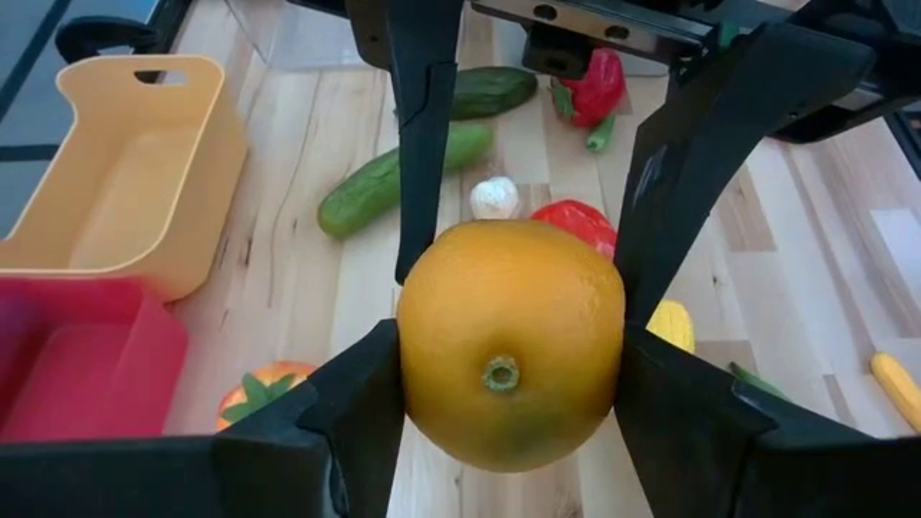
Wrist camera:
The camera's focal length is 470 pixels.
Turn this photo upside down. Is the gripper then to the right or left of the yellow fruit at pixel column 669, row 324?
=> Right.
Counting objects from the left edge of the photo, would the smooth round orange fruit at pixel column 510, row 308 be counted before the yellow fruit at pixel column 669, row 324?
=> Yes.
